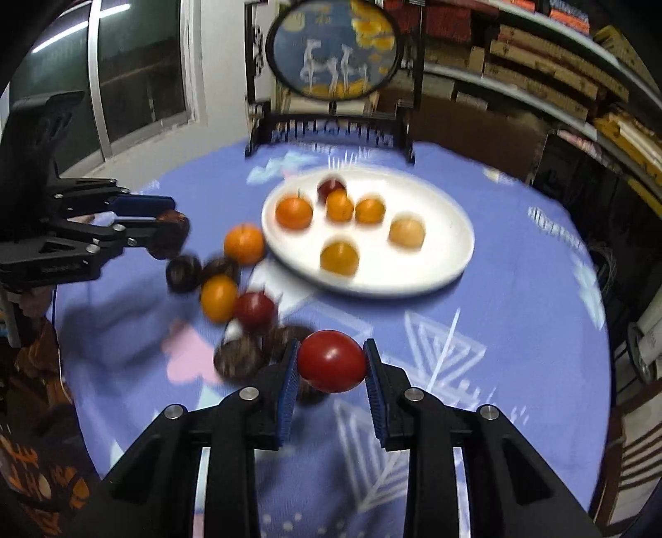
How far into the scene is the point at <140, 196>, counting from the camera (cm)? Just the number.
14.9
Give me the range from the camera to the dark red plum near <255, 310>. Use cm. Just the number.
19.2
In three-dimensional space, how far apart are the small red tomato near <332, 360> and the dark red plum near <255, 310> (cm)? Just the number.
11.1
